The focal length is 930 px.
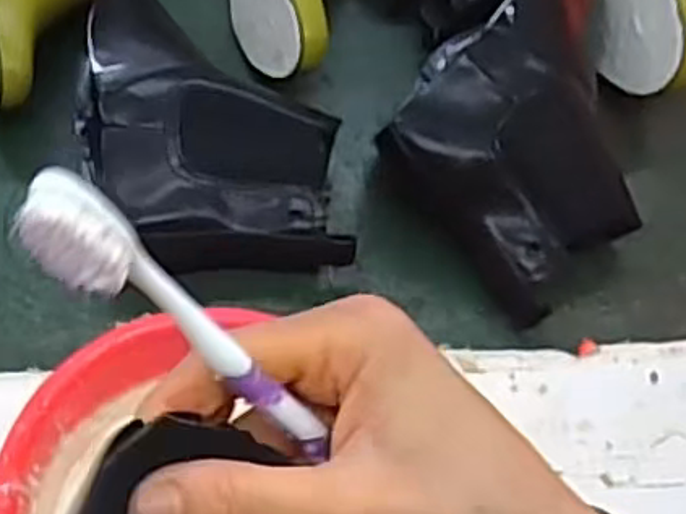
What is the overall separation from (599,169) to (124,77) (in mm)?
291

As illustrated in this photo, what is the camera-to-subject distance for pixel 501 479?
0.863ft

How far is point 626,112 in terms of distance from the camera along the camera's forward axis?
2.295ft

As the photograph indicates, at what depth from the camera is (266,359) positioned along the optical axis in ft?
0.902

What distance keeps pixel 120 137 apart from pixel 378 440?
1.153 ft

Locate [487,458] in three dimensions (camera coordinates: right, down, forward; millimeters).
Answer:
(38, 56, 265)

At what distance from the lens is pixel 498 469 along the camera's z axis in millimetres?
265

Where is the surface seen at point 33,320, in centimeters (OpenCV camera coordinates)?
(-19.0, 3.9, 54.2)

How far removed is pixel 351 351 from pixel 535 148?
340 millimetres

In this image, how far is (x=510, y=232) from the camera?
22.56 inches

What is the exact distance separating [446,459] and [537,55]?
401 mm

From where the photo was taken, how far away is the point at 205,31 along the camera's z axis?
69.8cm

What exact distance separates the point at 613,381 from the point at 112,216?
377 mm

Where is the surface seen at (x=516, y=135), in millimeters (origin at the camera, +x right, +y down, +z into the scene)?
(97, -71, 580)

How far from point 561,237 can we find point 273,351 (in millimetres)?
337

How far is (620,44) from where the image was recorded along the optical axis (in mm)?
680

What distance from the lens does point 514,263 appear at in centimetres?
57.3

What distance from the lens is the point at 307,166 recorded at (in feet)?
2.030
